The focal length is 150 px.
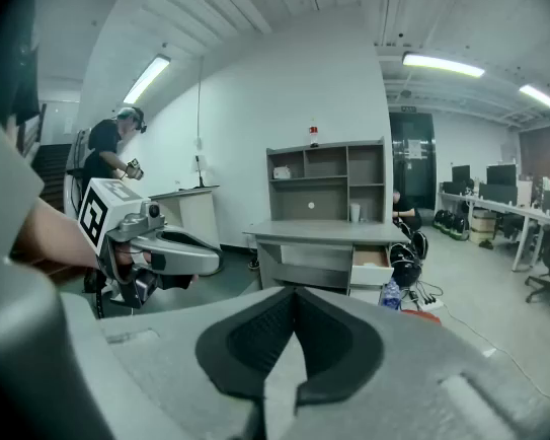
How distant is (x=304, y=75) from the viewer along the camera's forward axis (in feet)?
3.21

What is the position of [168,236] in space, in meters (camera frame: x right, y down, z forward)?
(-0.148, 0.025, 0.196)

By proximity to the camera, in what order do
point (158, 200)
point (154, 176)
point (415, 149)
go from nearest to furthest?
point (158, 200) → point (154, 176) → point (415, 149)

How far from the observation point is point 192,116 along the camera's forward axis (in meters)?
1.61

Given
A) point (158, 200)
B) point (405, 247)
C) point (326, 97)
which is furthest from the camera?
point (158, 200)

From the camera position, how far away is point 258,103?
3.999 ft

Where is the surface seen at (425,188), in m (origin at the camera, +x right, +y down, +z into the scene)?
(3.556, -0.713, 2.559)

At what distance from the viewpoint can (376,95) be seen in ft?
2.61

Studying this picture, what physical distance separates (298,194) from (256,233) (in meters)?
0.52

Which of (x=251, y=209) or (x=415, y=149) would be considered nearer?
(x=251, y=209)

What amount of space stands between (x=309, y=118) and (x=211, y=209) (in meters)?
1.17

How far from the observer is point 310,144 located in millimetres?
1113

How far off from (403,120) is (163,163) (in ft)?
16.27

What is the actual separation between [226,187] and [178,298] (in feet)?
3.67

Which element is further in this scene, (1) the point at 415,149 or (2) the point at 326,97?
(1) the point at 415,149

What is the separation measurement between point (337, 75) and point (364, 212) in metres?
1.14

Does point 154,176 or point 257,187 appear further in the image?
point 154,176

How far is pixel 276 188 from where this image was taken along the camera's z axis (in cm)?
131.9

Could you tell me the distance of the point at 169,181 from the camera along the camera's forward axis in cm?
204.7

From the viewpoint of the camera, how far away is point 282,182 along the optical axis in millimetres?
1288

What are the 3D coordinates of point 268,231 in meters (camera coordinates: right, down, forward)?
(-0.041, 0.078, 1.020)

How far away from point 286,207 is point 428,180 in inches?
148.53

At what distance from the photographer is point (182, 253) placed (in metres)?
0.15
